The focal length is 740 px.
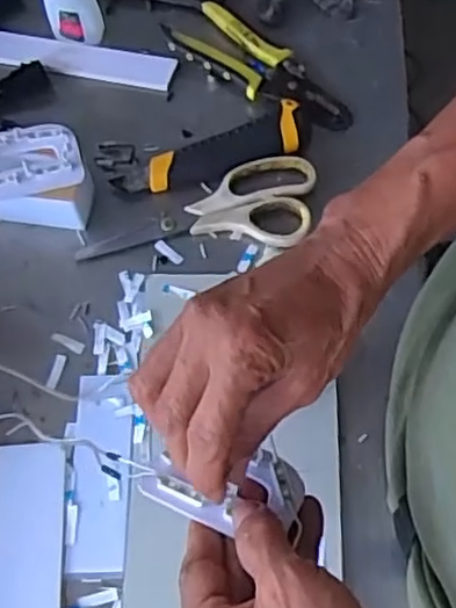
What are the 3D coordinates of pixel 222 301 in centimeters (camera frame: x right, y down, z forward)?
(-0.2, -0.1, 33.6)

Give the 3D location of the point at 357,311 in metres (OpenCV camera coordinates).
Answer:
(0.061, 0.004, 0.347)

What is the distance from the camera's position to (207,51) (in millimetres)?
614

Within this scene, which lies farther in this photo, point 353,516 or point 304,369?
point 353,516

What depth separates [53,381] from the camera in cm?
53.5

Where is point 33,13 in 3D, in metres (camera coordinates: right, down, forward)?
(-0.175, -0.261, 0.688)

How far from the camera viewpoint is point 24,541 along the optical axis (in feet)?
1.596

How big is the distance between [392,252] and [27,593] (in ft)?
1.038

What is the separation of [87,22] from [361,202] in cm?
37.4

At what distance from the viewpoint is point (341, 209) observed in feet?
1.224

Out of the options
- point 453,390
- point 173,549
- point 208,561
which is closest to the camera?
point 453,390

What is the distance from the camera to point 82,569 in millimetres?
480

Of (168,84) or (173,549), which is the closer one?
(173,549)

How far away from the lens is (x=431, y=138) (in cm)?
36.4

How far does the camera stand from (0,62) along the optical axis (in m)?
0.652

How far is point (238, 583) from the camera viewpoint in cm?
34.3

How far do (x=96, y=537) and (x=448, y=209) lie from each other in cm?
30.6

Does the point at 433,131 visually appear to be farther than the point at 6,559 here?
No

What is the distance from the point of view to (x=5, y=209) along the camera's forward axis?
567mm

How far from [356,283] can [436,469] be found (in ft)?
0.301

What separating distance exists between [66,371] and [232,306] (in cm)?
24.1

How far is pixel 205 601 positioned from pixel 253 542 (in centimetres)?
3.4

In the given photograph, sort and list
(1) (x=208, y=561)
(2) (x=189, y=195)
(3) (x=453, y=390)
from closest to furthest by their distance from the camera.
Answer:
(3) (x=453, y=390), (1) (x=208, y=561), (2) (x=189, y=195)
